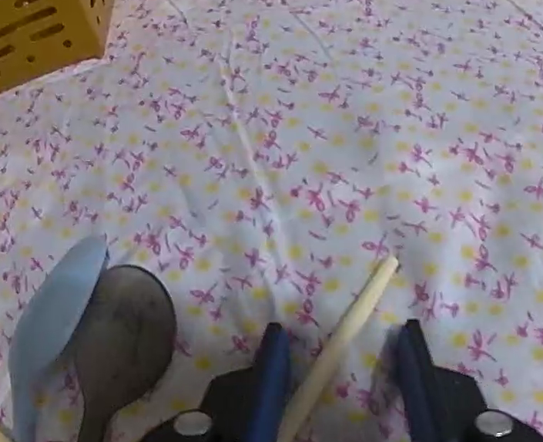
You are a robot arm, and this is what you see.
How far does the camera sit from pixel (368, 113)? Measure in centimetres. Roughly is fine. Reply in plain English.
Pixel (368, 113) lies at roughly 17 centimetres from the camera.
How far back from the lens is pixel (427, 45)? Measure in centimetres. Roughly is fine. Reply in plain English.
Pixel (427, 45) has a depth from the camera of 18 centimetres.
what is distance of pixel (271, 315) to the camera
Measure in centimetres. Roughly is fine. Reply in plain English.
From where the picture was taken, pixel (271, 315) is about 13 centimetres away.
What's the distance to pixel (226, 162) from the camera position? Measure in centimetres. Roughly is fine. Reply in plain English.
The photo places pixel (226, 162) at a depth of 16 centimetres.
